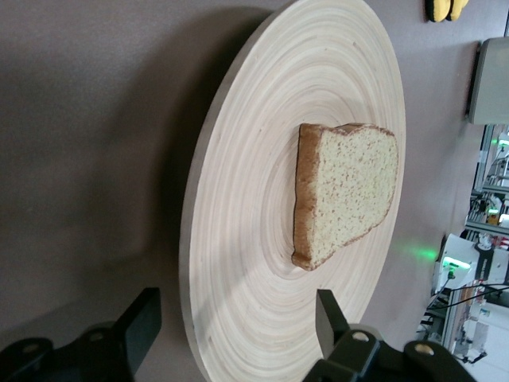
how much sideways and how much vertical for the gripper to target the bread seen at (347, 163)
=> Right: 8.5 cm and up: 8.0 cm.
Along the approach direction, how far must the gripper still advance to reach the bread?
=> 10.0 cm.
